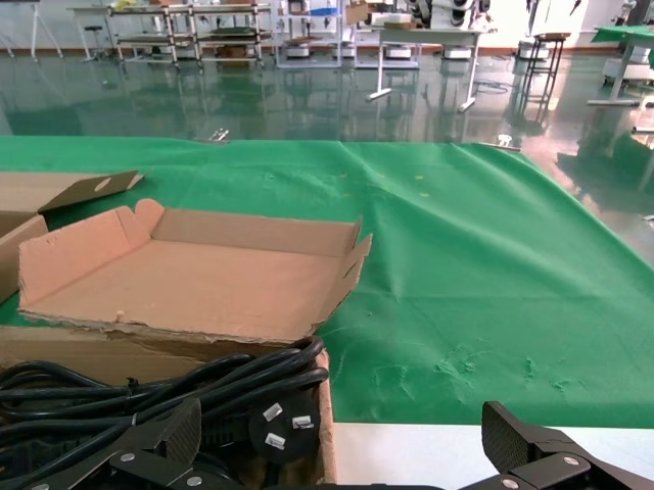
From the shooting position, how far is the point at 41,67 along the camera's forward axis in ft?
14.763

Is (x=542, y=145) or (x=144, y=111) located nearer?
(x=542, y=145)

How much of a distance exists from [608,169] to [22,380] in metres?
2.810

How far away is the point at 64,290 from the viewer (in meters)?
0.334

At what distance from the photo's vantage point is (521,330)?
0.328 meters

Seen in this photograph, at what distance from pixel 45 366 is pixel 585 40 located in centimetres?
568.7

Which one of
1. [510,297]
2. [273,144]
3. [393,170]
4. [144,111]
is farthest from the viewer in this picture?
[144,111]

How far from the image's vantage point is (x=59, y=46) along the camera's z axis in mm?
4703

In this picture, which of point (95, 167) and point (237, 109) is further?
point (237, 109)

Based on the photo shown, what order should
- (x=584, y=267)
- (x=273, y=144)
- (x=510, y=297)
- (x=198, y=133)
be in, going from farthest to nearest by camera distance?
(x=198, y=133), (x=273, y=144), (x=584, y=267), (x=510, y=297)

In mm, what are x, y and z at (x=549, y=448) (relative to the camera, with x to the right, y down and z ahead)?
(60, 55, 107)

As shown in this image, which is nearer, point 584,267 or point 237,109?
point 584,267

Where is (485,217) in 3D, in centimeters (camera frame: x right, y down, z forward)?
(18.8, -3.5, 47.9)

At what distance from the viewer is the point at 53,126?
10.116ft

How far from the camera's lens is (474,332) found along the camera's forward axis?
0.327 m

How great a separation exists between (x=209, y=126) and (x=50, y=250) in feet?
9.597

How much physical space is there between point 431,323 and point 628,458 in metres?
0.150

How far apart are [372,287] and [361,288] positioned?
0.011 meters

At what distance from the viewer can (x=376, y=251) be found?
42.5 cm

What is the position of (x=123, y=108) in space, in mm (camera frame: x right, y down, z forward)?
(-1760, -1183, 3392)

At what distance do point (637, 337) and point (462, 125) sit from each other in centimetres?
293.1

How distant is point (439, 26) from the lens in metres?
2.755

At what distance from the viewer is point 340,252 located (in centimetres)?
41.8
